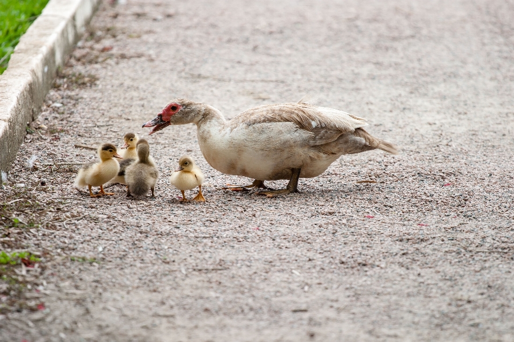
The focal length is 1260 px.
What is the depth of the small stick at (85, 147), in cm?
1206.6
